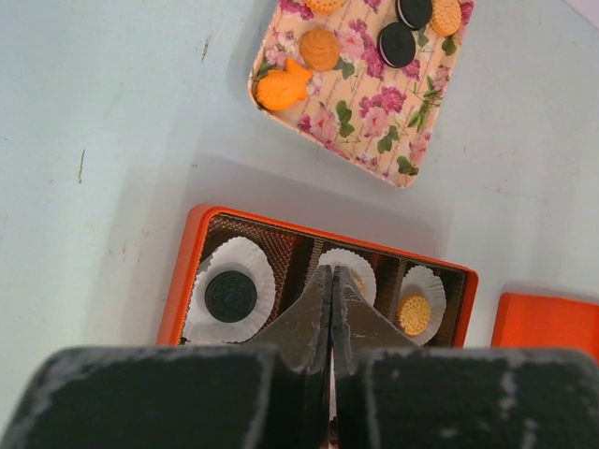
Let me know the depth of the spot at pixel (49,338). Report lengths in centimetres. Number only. 32.2
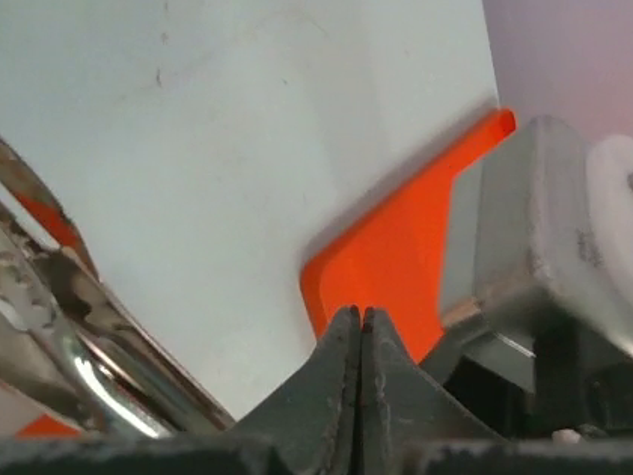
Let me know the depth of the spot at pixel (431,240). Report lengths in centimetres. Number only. 53.2
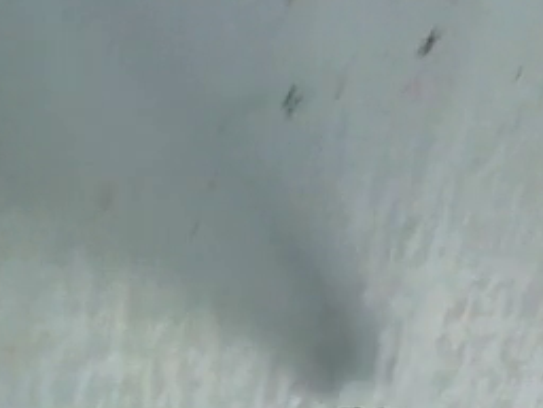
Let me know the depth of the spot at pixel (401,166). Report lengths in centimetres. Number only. 12.6
